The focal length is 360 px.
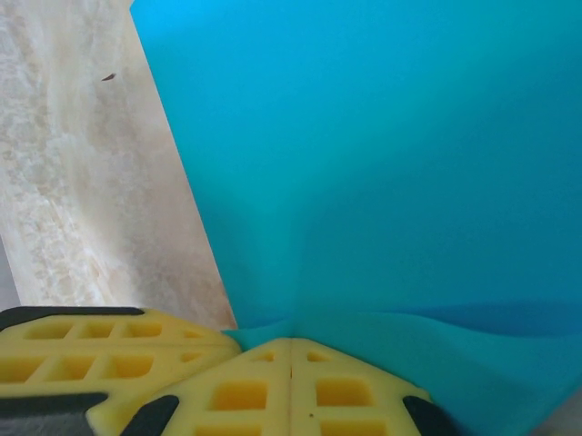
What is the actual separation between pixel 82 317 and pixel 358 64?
9.8 centimetres

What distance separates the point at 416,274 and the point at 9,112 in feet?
1.017

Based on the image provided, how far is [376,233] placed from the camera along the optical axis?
67mm

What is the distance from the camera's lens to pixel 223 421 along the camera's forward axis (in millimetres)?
57

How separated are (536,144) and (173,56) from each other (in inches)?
3.65

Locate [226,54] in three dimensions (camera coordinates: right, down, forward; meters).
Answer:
(-0.015, -0.040, 0.085)

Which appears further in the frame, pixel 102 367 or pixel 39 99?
pixel 39 99

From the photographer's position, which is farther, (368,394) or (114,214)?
(114,214)

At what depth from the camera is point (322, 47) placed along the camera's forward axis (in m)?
0.066

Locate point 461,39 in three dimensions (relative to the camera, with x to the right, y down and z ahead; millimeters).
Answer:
(25, -27, 51)

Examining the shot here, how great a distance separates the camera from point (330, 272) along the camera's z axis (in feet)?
0.251

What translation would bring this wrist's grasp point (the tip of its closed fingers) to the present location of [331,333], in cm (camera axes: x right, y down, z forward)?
(0.8, -1.0, -1.3)

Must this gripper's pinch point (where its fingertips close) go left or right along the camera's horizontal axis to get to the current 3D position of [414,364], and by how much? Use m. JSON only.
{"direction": "right", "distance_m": 0.022}

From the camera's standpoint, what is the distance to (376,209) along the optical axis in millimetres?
65

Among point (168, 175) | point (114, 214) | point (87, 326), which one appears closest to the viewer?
point (87, 326)

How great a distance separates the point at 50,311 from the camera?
104 millimetres

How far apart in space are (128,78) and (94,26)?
1.18 inches

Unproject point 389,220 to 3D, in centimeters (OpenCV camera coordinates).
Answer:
(1.8, 0.0, 6.4)

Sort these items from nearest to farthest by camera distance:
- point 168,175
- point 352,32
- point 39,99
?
point 352,32, point 168,175, point 39,99

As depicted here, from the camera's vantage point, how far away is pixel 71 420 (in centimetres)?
6.4

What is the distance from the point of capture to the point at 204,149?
101mm

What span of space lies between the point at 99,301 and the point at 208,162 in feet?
0.512

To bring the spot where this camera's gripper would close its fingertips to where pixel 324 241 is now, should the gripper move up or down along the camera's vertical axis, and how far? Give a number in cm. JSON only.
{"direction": "up", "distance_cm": 3.1}

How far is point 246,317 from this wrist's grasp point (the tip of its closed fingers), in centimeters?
1.9

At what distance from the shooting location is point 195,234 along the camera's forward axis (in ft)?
0.381

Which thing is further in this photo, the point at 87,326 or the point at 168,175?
the point at 168,175
